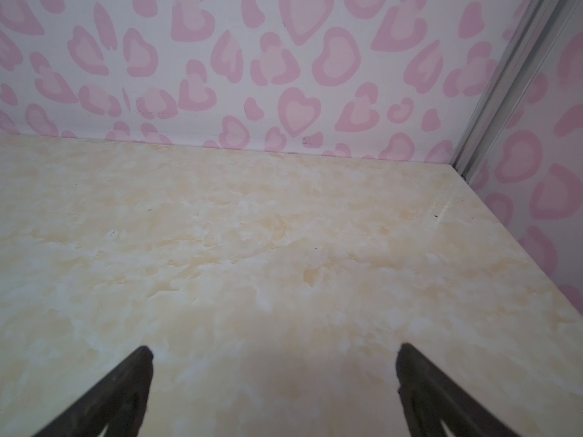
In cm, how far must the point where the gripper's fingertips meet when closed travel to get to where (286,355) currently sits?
10.5

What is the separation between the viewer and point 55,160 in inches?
14.14

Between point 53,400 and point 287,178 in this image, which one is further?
point 287,178

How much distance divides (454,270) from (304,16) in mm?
359

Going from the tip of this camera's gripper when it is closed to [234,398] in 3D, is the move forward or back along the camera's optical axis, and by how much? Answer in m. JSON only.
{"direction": "forward", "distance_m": 0.070}

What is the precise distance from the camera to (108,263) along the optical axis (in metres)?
0.232

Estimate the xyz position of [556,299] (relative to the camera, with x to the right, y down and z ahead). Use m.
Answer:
(0.250, 0.072, 0.251)

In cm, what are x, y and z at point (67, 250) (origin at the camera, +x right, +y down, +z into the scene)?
(-23.5, 3.2, 23.9)

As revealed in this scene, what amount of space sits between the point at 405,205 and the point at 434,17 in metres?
0.241

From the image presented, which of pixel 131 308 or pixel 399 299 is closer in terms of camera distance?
pixel 131 308

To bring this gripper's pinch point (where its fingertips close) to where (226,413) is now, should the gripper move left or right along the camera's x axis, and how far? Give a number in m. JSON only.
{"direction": "left", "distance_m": 0.035}

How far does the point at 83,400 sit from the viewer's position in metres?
0.063

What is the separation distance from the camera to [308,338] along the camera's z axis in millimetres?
199

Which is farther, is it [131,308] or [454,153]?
[454,153]

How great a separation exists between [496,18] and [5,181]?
700 mm

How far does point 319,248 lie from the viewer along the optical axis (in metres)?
0.272

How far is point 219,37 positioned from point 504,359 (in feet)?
1.565

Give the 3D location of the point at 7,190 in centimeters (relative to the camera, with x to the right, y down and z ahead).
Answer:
(-38.1, -3.6, 30.1)

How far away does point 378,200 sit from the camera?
346 mm

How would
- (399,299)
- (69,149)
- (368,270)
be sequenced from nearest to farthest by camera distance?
1. (399,299)
2. (368,270)
3. (69,149)

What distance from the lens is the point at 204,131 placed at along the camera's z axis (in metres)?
0.446

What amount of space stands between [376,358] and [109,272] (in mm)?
250

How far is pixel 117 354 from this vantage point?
0.175 meters

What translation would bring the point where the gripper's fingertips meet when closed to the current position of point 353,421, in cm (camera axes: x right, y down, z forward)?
(4.9, 7.4, 6.9)

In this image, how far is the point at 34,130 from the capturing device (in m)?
0.447

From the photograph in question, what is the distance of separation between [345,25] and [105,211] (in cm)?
39.8

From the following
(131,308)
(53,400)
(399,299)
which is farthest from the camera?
(399,299)
